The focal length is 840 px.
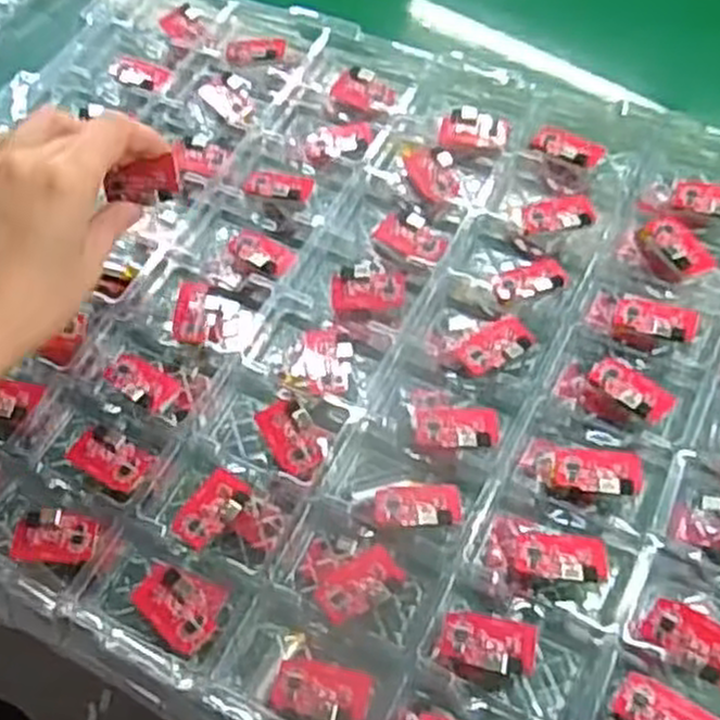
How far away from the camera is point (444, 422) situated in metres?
0.382

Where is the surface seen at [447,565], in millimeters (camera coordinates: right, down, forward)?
(35, 84, 340)

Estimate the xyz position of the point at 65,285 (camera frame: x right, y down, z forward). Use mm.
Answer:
(-118, -29, 329)

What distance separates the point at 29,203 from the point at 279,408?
0.452ft

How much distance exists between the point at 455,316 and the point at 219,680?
0.681ft

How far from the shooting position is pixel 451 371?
399mm

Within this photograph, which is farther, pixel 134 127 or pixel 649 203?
pixel 649 203

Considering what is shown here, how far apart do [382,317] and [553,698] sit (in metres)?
0.194

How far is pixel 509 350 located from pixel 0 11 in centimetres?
41.2

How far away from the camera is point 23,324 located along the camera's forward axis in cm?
31.8

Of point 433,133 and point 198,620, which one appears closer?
point 198,620

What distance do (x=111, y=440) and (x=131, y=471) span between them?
0.70 inches

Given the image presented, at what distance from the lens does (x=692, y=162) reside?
0.477 m

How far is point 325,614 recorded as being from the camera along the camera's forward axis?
335 mm

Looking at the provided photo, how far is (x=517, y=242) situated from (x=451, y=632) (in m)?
0.209

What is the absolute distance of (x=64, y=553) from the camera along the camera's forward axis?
34.4 cm

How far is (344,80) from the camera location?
50.5 cm

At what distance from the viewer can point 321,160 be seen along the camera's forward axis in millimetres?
476

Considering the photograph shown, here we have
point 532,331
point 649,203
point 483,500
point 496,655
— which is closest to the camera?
point 496,655

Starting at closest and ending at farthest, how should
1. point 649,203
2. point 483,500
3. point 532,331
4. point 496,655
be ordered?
point 496,655
point 483,500
point 532,331
point 649,203

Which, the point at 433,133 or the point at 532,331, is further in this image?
the point at 433,133

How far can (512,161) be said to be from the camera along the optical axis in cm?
47.4

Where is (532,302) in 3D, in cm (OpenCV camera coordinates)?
(8.2, -2.6, 41.9)
